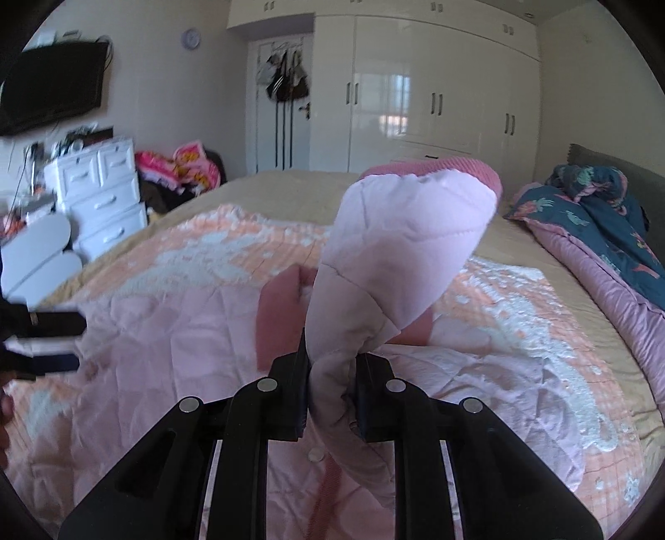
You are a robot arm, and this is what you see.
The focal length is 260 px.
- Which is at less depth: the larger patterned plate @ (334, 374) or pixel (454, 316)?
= can't see any larger patterned plate
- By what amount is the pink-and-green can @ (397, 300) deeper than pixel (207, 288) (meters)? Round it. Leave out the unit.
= not in frame
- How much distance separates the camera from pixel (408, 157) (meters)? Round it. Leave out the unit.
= 2.2
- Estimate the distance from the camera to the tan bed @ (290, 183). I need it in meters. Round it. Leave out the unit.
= 1.1
